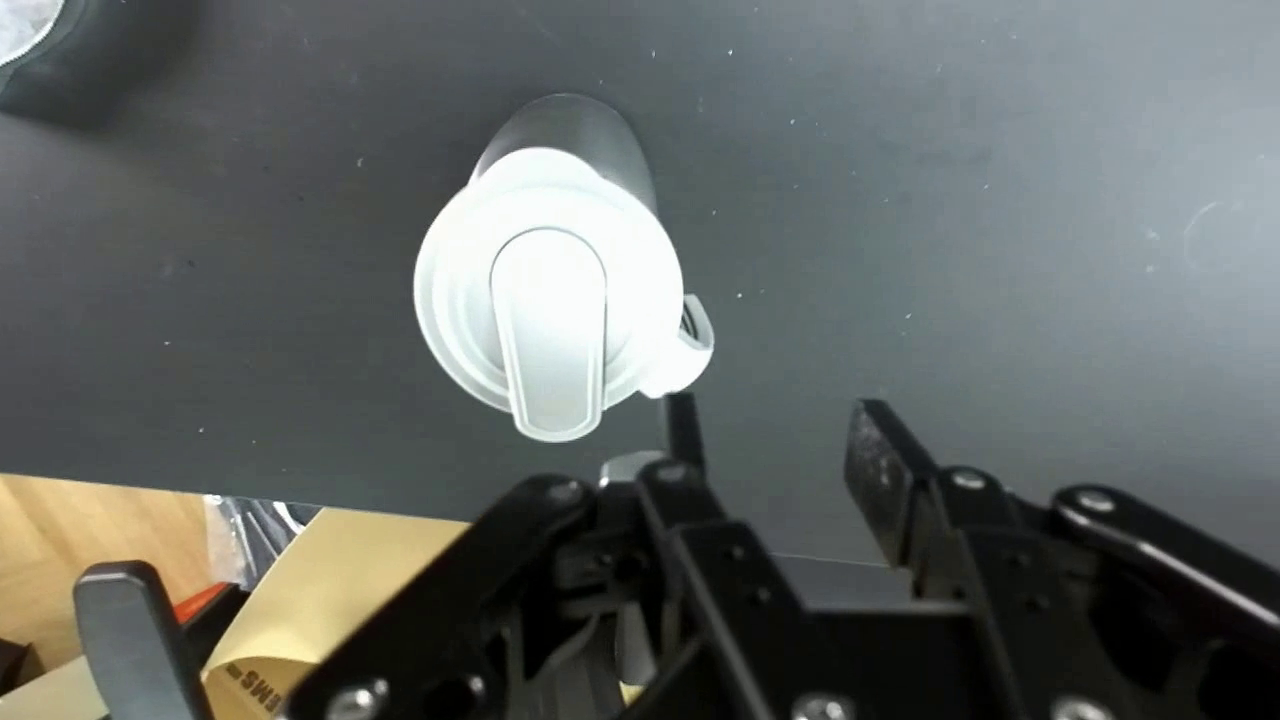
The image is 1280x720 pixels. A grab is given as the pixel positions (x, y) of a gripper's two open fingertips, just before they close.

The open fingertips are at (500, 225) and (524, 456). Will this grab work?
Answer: No

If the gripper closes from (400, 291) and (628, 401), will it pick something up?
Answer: Yes

